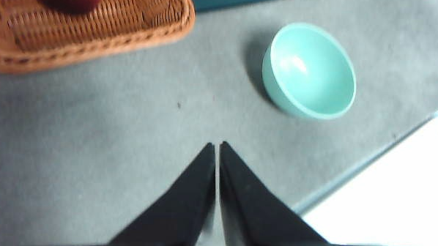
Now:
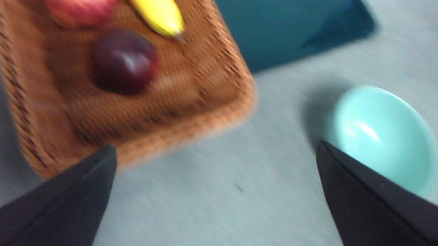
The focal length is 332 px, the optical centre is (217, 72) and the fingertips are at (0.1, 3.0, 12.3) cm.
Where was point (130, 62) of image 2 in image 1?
out of view
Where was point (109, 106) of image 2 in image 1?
[53, 24]
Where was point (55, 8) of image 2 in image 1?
out of view
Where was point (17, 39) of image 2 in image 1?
out of view
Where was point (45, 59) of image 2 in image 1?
out of view
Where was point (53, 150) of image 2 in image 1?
out of view
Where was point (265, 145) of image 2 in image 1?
[207, 73]
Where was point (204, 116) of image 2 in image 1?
[146, 32]
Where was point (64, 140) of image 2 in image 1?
[6, 43]
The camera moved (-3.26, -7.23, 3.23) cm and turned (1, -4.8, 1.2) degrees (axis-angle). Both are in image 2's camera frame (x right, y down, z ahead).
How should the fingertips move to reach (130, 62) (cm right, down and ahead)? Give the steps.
Same point in image 1: out of view, so can't triangulate
Estimated depth ≈ 28.4 cm
Right of the camera = (x - centre x) × depth / focal length = (130 - 217) × 28.4 / 332 = -7.4 cm
Down from the camera = (y - centre y) × depth / focal length = (62 - 72) × 28.4 / 332 = -0.9 cm
Offset = (right, down, depth) - fingertips = (-7.4, -0.9, 28.4) - (0.1, 3.0, 12.3) = (-7.5, -3.9, 16.1) cm
Between the fingers? no
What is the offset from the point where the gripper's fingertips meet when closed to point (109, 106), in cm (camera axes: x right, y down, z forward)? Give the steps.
Same point in image 1: (53, 24)
Lens distortion: small
With the camera's turn undone = (53, 24) rotated by (-1, 4.8, -1.2) degrees = (86, 35)
Shift in y = 35 - 106 = -71 px
Pixels from centre = 35 - 72 = -37 px
Depth = (focal length × move down - pixels from centre × move ahead) / shift = (332 × (-7.23) - (-37) × 3.23) / (-71) = (-2400.36 - (-119.51)) / (-71) = -2280.85 / (-71) = 32.1 cm
Right of the camera = (x - centre x) × depth / focal length = (109 - 217) × 32.1 / 332 = -10.4 cm
Down from the camera = (y - centre y) × depth / focal length = (106 - 72) × 32.1 / 332 = 3.3 cm
Offset = (right, down, depth) - fingertips = (-10.4, 3.3, 32.1) - (0.1, 3.0, 12.3) = (-10.5, 0.3, 19.8) cm
Between the fingers? no
